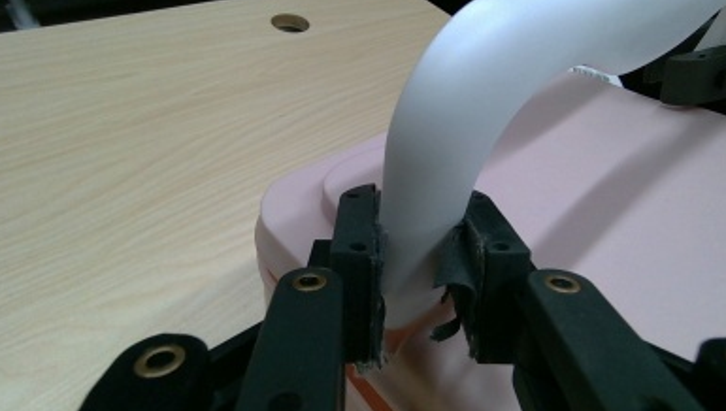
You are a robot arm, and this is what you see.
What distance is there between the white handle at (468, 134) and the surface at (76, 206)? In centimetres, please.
32.1 centimetres
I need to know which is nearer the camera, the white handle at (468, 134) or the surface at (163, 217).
The white handle at (468, 134)
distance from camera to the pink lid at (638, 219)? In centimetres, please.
14.9 centimetres
